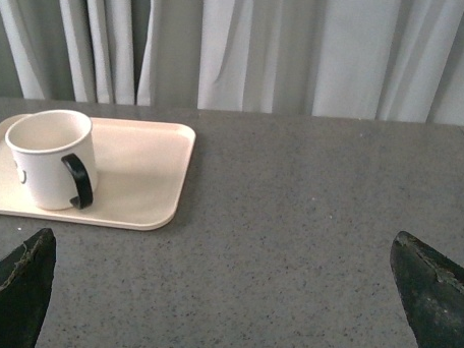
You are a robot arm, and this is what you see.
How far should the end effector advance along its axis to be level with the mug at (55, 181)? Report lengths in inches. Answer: About 11.6in.
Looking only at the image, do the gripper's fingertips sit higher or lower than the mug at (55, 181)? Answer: The gripper's fingertips are lower in the image.
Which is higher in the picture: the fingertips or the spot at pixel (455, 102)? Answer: In the picture, the spot at pixel (455, 102) appears higher than the fingertips.
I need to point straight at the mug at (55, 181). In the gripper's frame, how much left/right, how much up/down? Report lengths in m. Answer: Shift 0.159m left and 0.183m down.
